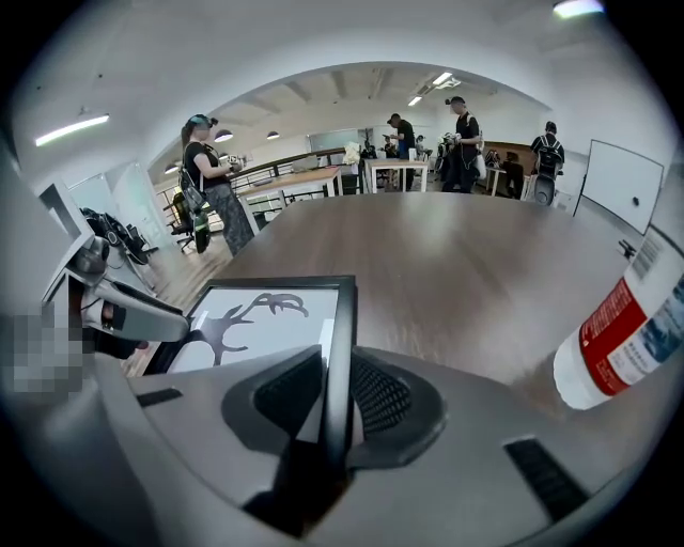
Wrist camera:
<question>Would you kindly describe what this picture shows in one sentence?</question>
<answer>A wide-angle view from a gripper shows its jaws holding the edge of a black frame with a dark antler-like design, with a brown surface ahead and several people standing in a large white room beyond.</answer>
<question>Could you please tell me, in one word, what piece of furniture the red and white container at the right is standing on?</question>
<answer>Table</answer>
<question>How far does the camera sit from the surface at (210, 254) (metres)? No need to be exact.</question>
<answer>Approximately 2.3 m</answer>
<question>Can you tell how far the surface at (439, 232) is from the camera (metres)? No need to be exact.</question>
<answer>Approximately 0.2 m</answer>
<question>Say the depth of the surface at (241, 245). Give it in metres. No need to be exact.</question>
<answer>Approximately 1.5 m</answer>
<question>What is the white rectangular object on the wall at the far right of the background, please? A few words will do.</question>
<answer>A whiteboard</answer>
<question>I'd like the distance from the camera to the surface at (467, 161). Give it in metres. No need to be exact.</question>
<answer>Approximately 1.9 m</answer>
